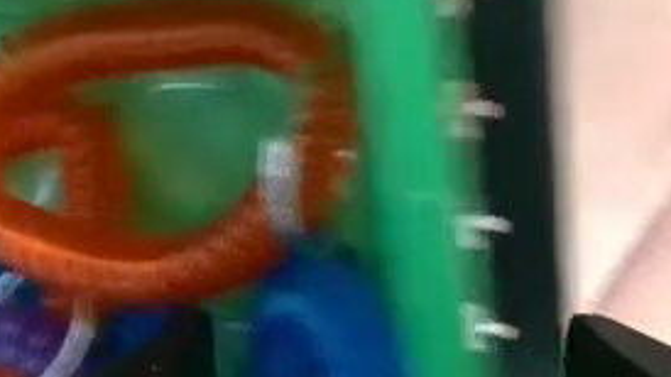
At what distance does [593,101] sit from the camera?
0.228 metres

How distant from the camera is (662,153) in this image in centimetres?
22.7

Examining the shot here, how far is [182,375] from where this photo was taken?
0.089m

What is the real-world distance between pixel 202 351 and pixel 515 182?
0.160 metres

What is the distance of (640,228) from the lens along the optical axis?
0.769ft

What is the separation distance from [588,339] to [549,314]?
154mm

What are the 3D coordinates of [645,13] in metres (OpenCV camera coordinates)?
(0.084, -0.048, 0.219)

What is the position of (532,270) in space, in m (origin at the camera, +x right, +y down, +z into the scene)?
(0.061, 0.026, 0.245)

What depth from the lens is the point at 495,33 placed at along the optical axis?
0.229m

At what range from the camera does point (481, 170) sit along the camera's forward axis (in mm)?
241

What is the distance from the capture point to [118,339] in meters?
0.119

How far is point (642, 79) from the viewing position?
0.734 ft

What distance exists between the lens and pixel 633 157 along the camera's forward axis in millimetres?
230

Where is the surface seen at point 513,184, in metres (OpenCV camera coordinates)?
(0.053, -0.001, 0.240)
